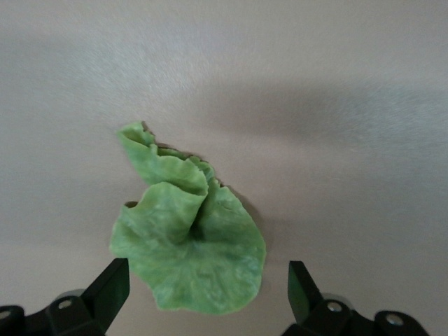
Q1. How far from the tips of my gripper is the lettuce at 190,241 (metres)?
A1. 0.04 m

